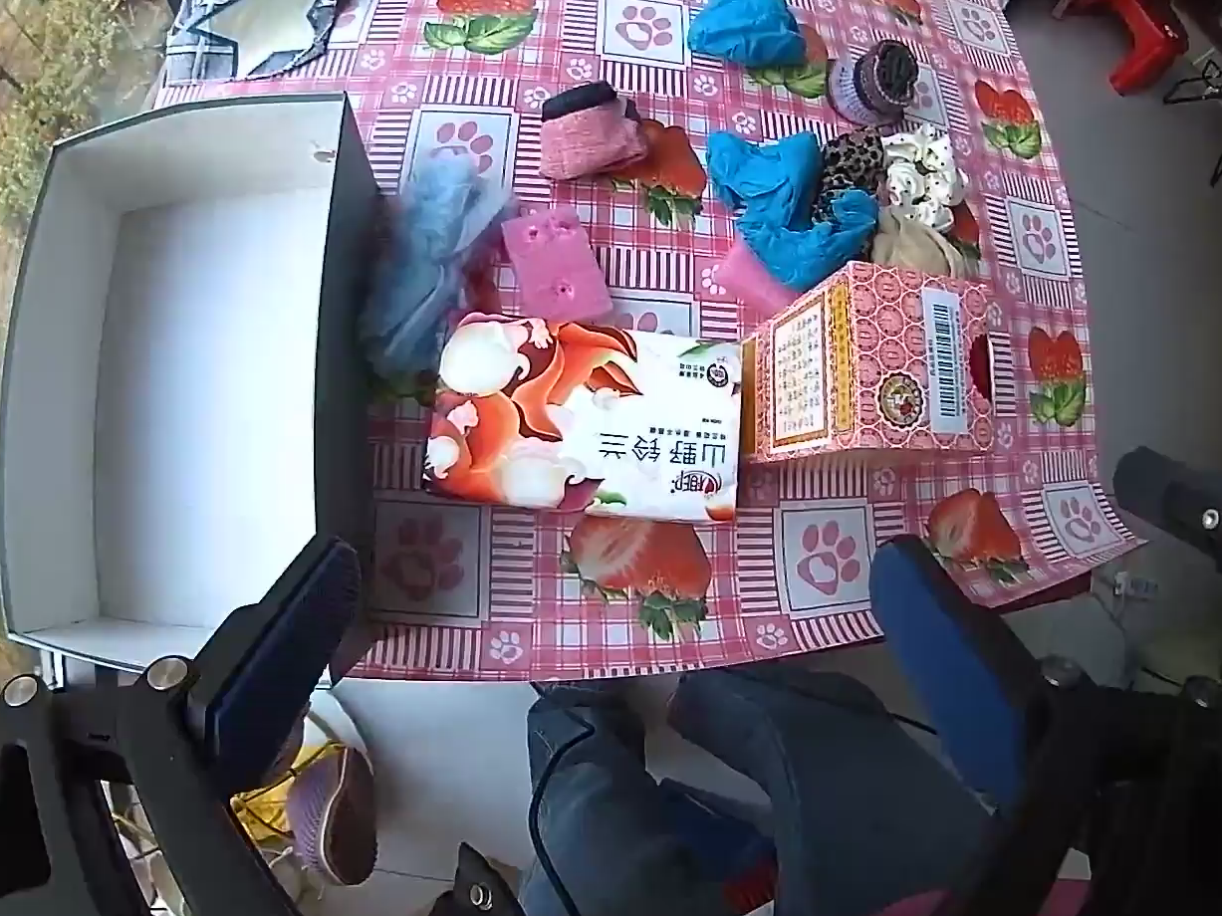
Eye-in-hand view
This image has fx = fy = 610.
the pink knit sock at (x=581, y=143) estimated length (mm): 62
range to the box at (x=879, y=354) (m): 0.226
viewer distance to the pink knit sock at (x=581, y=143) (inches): 13.8
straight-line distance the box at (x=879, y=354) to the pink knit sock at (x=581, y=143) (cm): 21.8
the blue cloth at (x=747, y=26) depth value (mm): 373
